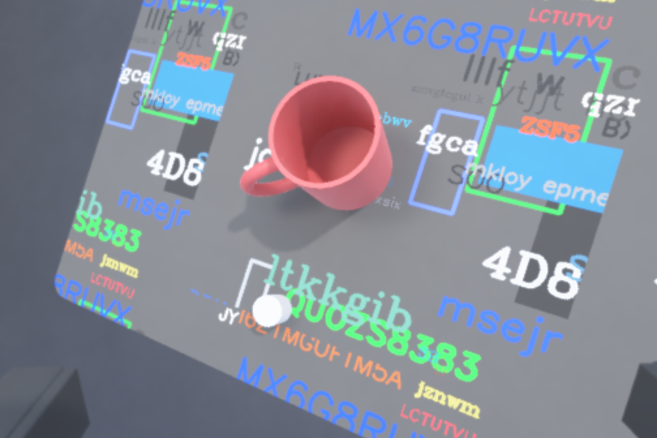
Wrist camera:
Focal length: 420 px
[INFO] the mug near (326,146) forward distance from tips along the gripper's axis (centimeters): 27.5
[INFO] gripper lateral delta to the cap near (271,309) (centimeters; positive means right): -2.8
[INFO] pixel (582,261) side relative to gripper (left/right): right
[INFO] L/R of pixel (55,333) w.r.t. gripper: left
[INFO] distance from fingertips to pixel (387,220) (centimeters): 25.1
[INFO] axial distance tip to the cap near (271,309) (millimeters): 212
